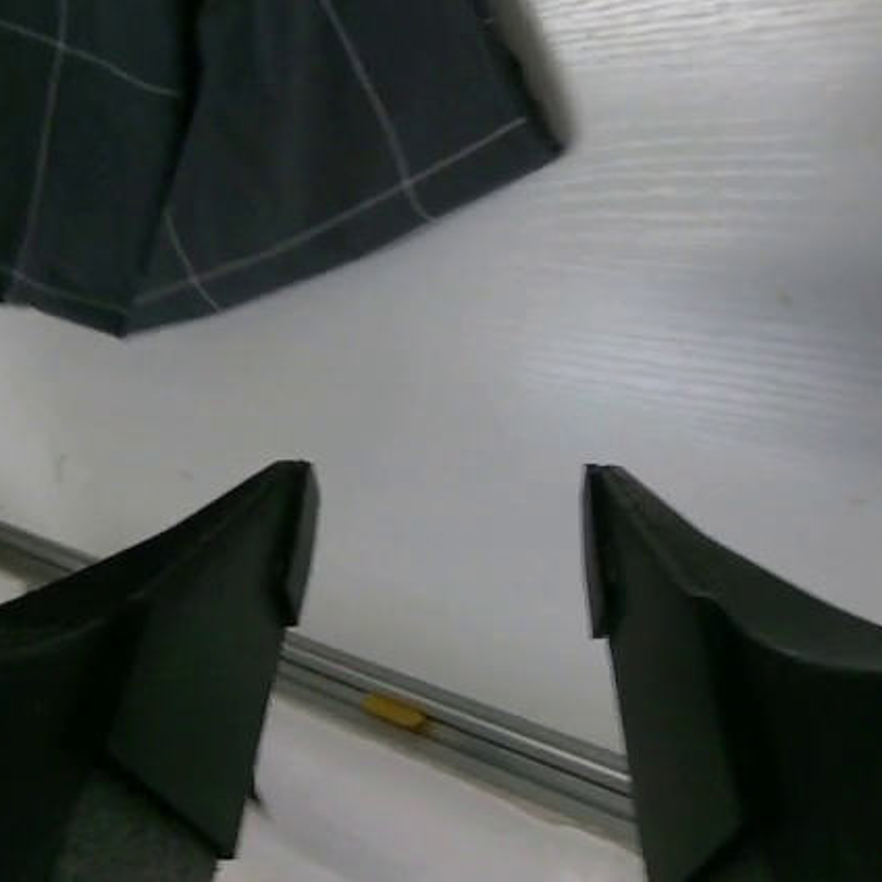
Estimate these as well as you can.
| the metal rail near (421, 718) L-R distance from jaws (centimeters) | 2.2 left |
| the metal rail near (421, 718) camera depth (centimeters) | 38.6 |
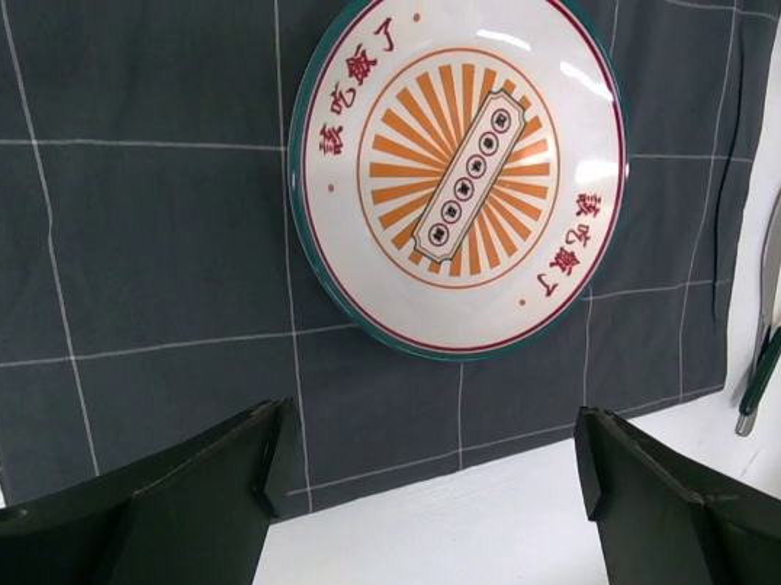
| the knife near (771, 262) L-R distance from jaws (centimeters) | 26.0 right |
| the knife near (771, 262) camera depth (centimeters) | 45.9 |
